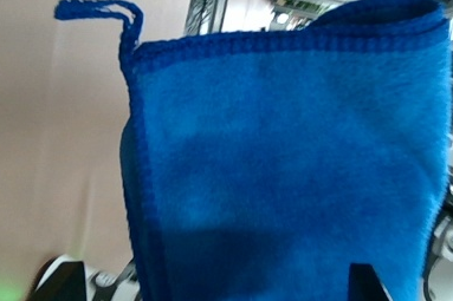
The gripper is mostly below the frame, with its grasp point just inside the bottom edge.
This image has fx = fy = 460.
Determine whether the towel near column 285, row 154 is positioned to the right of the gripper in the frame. Yes.
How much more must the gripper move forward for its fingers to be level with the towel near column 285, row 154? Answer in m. Approximately 0.005 metres.
